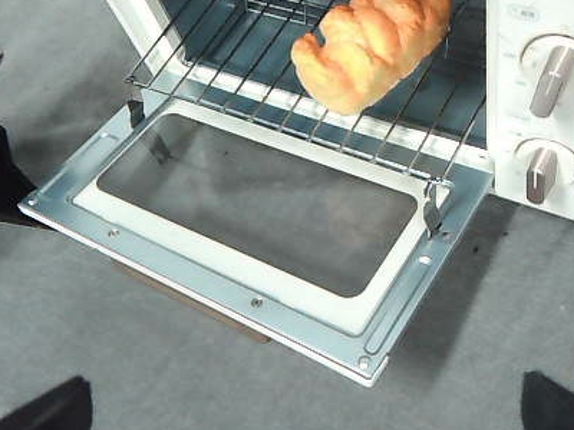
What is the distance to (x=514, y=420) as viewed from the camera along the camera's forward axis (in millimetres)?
367

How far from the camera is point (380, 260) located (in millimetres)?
446

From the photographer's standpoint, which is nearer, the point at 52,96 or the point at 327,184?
the point at 327,184

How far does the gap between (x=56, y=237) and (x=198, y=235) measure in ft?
0.489

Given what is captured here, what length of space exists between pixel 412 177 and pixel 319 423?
180 millimetres

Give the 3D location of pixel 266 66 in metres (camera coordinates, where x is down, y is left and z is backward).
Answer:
(-0.115, 0.016, -0.505)

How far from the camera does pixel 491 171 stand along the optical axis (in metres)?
0.405

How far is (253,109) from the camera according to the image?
0.509 metres

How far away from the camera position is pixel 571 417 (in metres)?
0.099

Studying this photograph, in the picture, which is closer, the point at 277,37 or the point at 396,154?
the point at 396,154

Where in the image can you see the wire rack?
[266,33]

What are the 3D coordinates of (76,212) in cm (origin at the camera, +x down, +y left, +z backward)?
(-0.1, 15.0, -46.9)

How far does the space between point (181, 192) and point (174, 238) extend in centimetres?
8.2

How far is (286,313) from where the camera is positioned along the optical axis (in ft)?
1.304

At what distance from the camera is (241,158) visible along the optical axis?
0.528 metres

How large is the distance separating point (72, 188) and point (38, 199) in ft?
0.082

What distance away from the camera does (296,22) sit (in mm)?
544

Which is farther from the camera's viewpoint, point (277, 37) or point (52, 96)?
point (52, 96)
